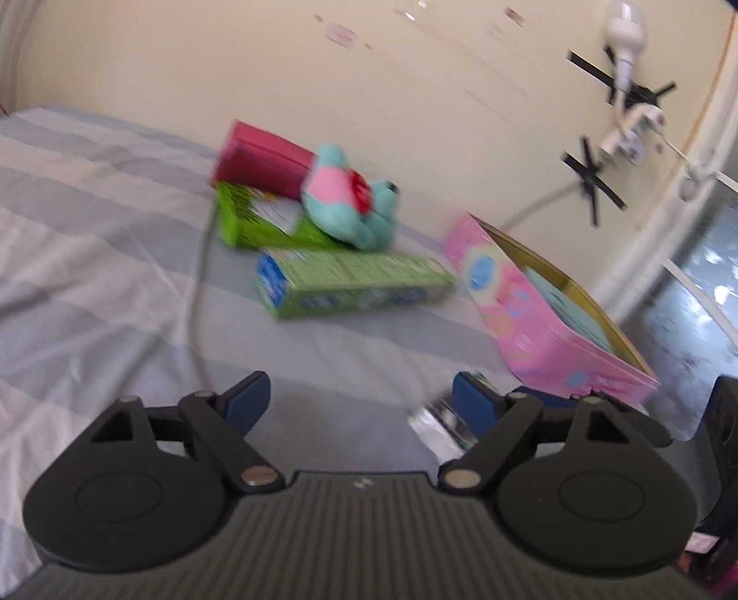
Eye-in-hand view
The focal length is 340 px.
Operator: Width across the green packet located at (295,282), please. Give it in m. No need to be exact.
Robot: 0.05
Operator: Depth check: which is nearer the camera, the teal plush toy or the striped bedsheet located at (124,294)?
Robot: striped bedsheet
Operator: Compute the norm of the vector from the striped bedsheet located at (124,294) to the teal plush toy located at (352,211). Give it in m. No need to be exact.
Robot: 0.18
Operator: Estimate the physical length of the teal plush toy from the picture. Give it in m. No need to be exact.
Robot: 0.09
